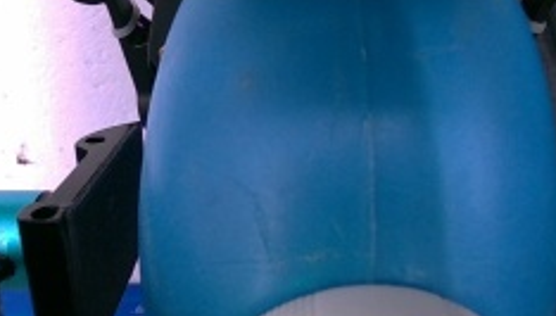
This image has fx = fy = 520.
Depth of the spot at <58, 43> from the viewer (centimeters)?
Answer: 28.0 cm
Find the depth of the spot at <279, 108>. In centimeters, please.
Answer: 6.4 cm
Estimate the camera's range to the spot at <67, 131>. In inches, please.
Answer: 11.7 in
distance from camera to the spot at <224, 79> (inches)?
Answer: 2.6 in
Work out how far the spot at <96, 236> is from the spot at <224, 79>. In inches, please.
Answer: 1.5 in
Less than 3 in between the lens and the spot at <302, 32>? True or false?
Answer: true
